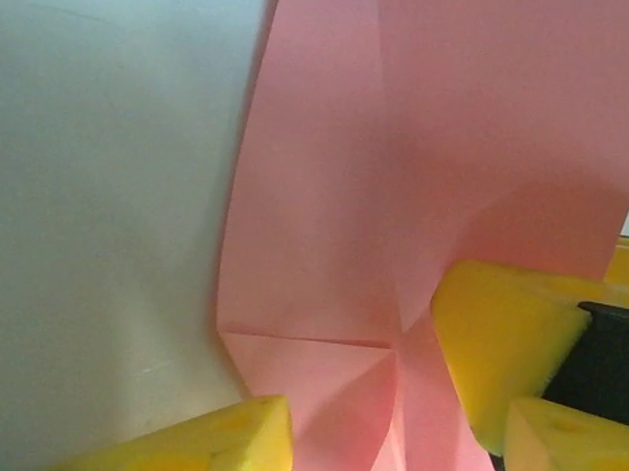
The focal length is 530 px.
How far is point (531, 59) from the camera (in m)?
0.116
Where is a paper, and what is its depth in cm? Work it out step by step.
Pixel: (490, 138)
Edges: (234, 187), (565, 273)
Size in pixels = sqrt((565 - 234)^2 + (273 - 187)^2) = 342 px
Real size: about 7.3 cm
Distance = focal length * real size / size in pixels = 530 * 7.3 / 342 = 11.3 cm
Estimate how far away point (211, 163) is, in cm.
9.3
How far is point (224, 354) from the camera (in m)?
0.096
